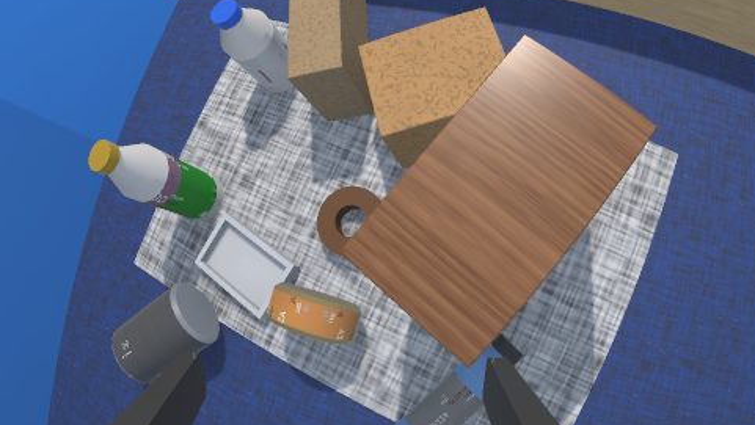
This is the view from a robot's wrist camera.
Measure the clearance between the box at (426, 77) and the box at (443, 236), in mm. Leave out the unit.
20
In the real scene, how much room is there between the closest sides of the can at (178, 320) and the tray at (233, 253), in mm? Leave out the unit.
20
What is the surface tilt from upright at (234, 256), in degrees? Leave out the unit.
90
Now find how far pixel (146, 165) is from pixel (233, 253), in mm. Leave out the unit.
145
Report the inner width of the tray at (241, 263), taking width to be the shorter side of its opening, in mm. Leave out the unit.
55
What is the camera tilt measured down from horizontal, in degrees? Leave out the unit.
71
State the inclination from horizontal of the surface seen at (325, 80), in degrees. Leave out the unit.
90
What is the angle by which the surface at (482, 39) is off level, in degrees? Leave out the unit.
0
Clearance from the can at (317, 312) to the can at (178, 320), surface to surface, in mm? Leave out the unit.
80
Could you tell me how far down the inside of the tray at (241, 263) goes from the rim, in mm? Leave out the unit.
11
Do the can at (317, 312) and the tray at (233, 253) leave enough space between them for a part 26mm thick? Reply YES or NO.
NO.
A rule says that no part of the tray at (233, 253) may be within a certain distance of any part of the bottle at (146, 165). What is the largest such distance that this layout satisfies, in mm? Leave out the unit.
20
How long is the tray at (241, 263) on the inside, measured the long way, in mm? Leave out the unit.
94
